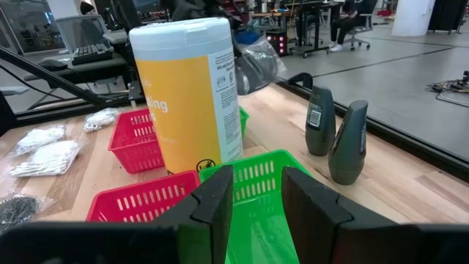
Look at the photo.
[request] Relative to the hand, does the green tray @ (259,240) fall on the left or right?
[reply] Right.
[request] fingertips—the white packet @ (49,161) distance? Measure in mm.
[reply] 449 mm.
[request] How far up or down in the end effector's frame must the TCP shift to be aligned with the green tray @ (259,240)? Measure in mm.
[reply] 140 mm down.
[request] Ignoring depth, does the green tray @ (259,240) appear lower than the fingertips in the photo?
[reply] Yes.
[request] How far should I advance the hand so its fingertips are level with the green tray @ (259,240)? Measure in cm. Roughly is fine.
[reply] 10 cm.
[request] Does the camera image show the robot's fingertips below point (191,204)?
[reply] No.
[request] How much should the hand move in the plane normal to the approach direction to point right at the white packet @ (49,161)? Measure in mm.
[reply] 334 mm left / 135 mm down.
